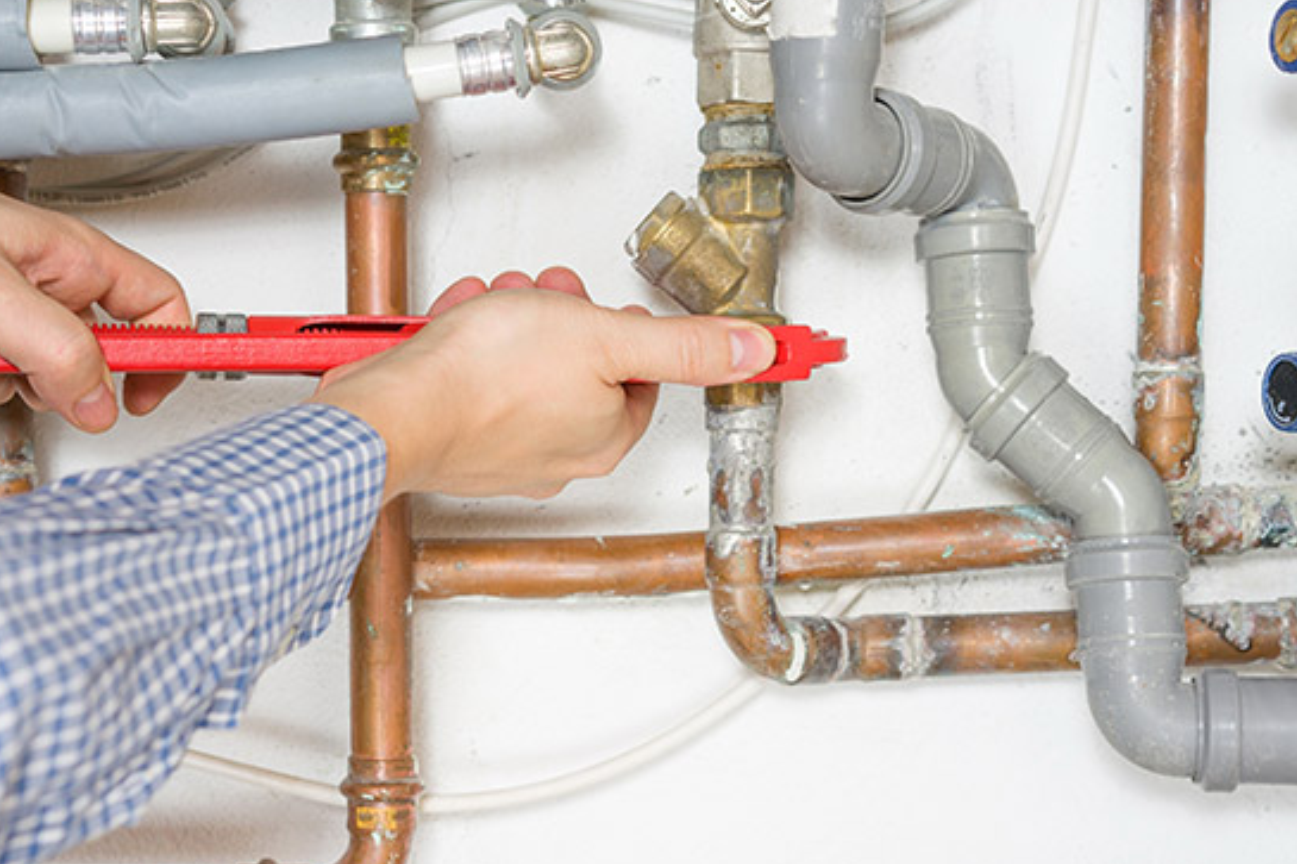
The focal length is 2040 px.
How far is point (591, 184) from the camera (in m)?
0.829
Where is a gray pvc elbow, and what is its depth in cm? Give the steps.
Position in the image: (1026, 382)
Opposite edges: (931, 222), (1117, 534)
Apparent size = sqrt((1117 - 931)**2 + (534 - 222)**2) = 363 px
True size ~ 13.5 cm
Depth = focal length * true size / apparent size = 2040 * 13.5 / 363 = 75.9 cm
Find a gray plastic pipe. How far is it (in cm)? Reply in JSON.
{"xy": [70, 103], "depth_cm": 72.2}
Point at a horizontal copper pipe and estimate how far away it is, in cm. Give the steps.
Position in the image: (793, 555)
Opposite edges: (412, 574), (1069, 531)
Apparent size = sqrt((1069 - 412)**2 + (574 - 531)**2) = 658 px
True size ~ 25.9 cm
Depth = focal length * true size / apparent size = 2040 * 25.9 / 658 = 80.3 cm
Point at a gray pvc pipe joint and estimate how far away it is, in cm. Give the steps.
Position in the image: (1136, 648)
Opposite edges: (1114, 539), (1162, 774)
Apparent size = sqrt((1162 - 1114)**2 + (774 - 539)**2) = 240 px
True size ~ 8.9 cm
Depth = focal length * true size / apparent size = 2040 * 8.9 / 240 = 75.7 cm
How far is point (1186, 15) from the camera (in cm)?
78.1
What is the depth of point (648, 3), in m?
0.807
